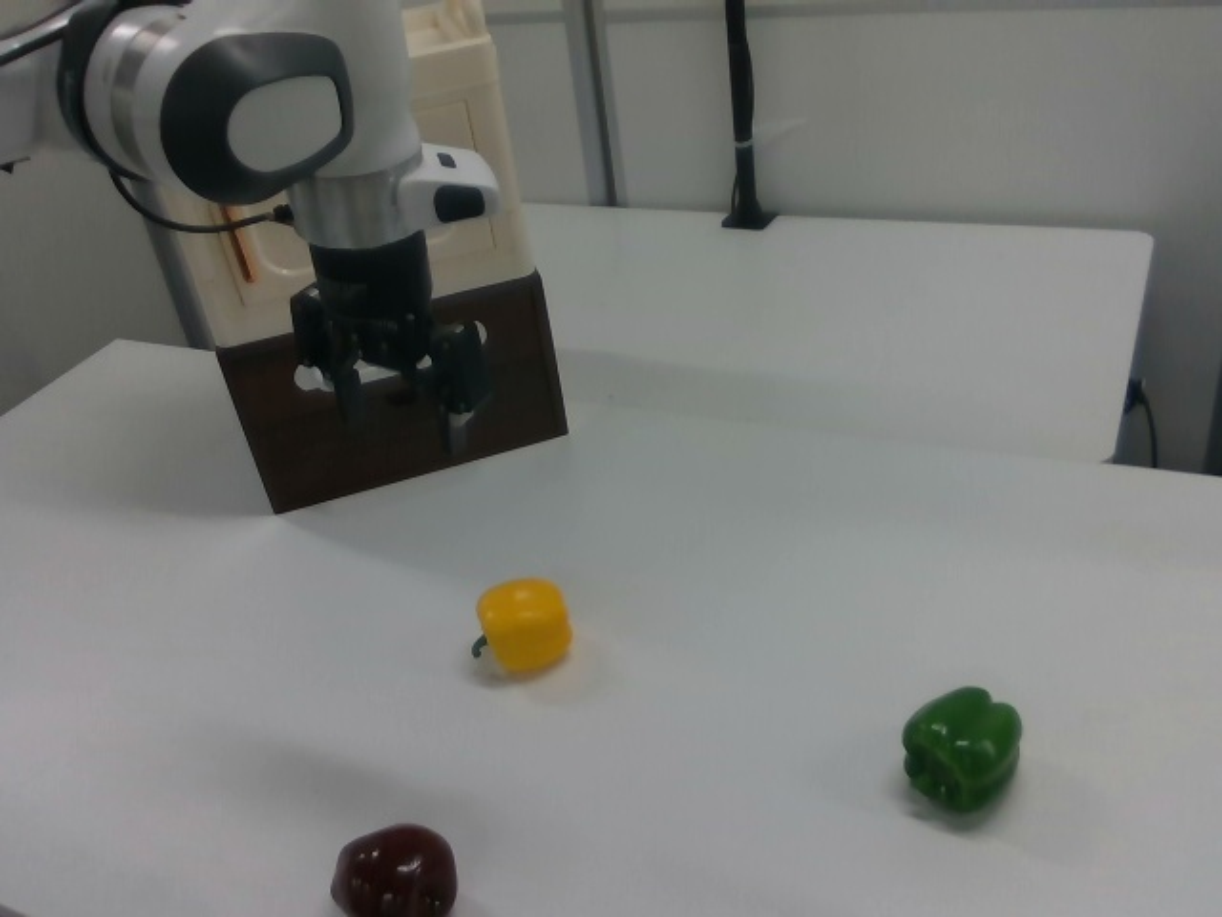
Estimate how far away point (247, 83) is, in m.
0.595
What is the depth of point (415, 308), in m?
0.768
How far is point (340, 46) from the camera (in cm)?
64.5
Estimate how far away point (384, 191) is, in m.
0.705
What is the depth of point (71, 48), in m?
0.634
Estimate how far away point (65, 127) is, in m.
0.652
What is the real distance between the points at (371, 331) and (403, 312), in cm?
4.4
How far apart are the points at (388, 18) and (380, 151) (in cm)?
7.5
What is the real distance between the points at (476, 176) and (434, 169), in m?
0.027
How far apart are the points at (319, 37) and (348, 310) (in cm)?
18.1
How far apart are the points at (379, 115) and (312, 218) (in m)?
0.078
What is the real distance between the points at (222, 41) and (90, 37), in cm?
9.0
